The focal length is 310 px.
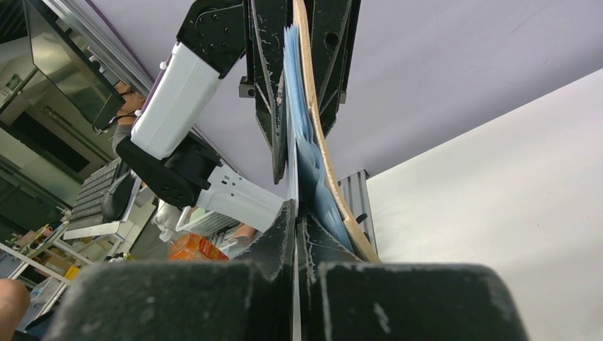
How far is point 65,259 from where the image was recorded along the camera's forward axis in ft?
12.94

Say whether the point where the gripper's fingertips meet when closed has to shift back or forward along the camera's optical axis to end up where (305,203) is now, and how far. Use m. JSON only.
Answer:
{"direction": "back", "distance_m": 0.021}

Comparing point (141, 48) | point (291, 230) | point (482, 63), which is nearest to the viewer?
point (291, 230)

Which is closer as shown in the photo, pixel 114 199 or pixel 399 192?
pixel 114 199

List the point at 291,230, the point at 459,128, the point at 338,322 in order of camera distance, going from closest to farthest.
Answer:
the point at 338,322
the point at 291,230
the point at 459,128

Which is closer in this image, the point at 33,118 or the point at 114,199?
the point at 114,199

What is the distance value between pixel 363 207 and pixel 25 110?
17.022 feet

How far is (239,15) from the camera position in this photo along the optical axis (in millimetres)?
273

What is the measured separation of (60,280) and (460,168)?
12.558ft

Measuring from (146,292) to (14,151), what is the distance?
17.852ft

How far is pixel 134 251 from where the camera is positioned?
389.9cm

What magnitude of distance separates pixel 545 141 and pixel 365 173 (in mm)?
376

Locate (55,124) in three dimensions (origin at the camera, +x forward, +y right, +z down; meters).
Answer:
(4.278, -3.440, -0.660)

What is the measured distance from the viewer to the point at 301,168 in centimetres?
12.7

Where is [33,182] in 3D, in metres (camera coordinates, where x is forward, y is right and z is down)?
(4.098, -3.591, 0.152)

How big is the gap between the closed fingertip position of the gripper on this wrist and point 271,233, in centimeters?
4.9

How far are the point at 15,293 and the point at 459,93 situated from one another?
4.040 ft

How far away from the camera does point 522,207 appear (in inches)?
18.83

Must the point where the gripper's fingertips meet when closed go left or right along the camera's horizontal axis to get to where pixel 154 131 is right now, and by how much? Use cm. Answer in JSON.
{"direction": "left", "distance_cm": 18.0}

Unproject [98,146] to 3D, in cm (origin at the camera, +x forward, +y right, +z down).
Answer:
(458.2, -302.6, -37.5)

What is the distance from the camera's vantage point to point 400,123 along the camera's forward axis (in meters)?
0.72

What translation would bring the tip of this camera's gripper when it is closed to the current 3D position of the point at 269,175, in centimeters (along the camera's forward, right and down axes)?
(69.3, -8.1, -0.7)

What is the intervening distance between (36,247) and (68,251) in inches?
14.74

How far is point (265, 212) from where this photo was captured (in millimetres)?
471

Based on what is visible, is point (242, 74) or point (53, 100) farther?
point (53, 100)

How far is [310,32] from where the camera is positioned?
17.0 centimetres

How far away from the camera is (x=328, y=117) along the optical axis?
214 mm
